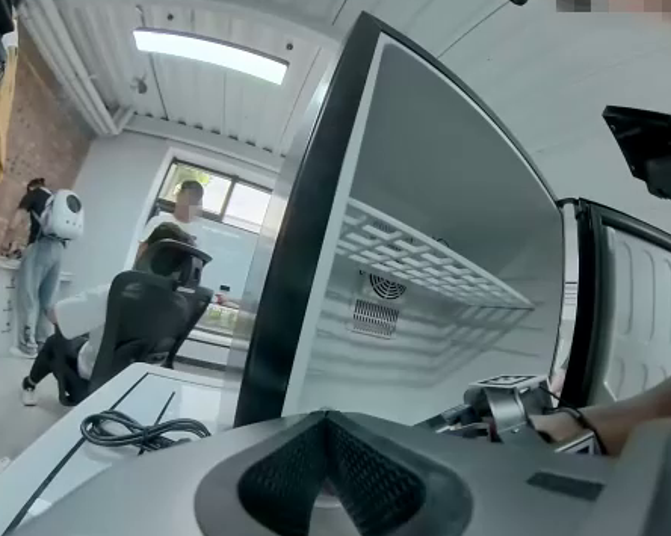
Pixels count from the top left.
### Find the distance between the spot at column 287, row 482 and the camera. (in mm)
62mm.

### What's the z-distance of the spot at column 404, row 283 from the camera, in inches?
15.0in.

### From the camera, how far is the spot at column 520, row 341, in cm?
29.7cm.

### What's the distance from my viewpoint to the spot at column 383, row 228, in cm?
21.3cm.

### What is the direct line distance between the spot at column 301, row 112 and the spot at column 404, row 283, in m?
2.488m.

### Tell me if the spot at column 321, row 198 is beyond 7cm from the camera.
Yes.

